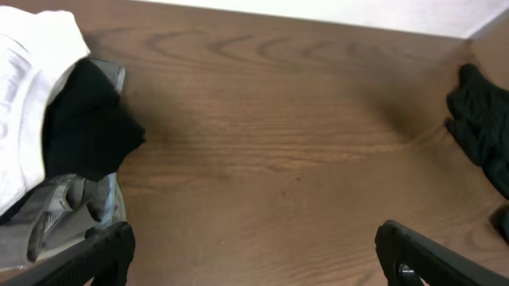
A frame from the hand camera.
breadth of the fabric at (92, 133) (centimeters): 11.2
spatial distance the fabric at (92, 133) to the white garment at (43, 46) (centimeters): 9.5
